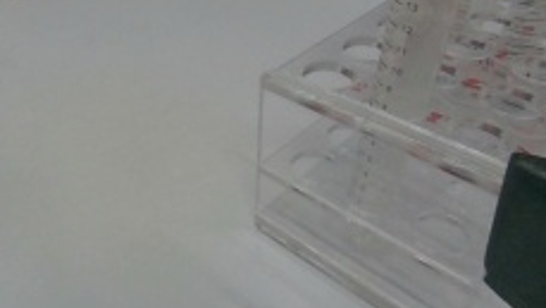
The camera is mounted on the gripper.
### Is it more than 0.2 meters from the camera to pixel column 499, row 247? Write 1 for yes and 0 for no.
0

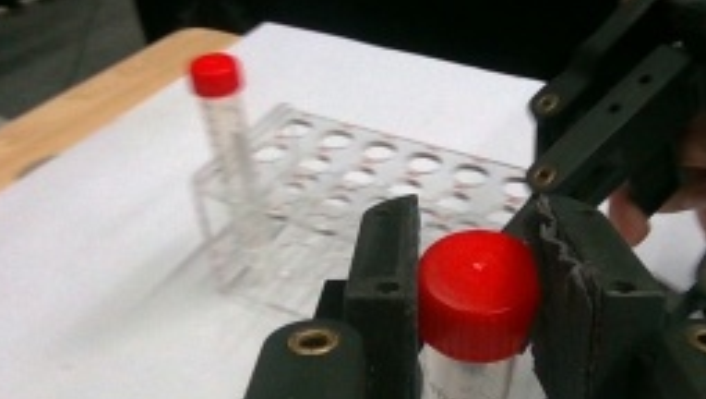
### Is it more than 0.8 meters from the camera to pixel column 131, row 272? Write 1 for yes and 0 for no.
0

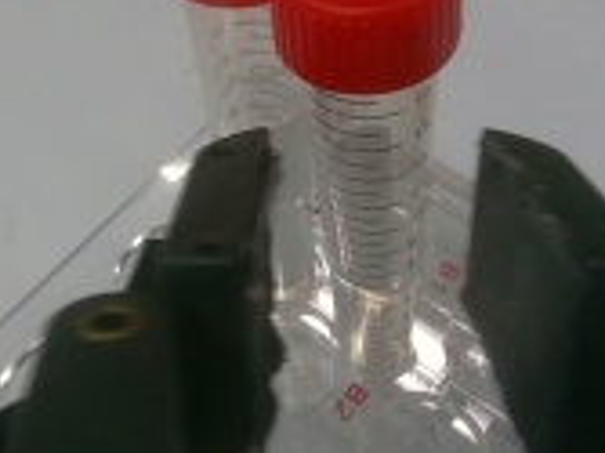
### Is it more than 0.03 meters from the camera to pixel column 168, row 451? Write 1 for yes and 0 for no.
1

